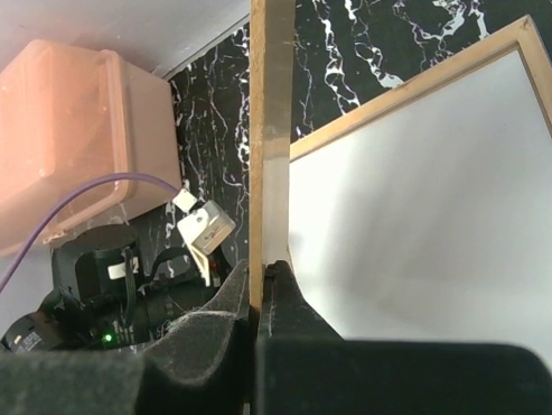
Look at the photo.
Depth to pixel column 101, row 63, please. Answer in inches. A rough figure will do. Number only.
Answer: 26
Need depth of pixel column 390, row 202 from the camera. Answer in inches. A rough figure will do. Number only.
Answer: 20
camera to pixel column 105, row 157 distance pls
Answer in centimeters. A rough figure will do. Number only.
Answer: 62
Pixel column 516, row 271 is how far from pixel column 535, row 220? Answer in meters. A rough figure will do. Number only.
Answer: 0.05
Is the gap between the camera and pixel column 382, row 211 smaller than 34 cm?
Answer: no
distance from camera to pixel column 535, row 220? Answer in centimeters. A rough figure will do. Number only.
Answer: 41
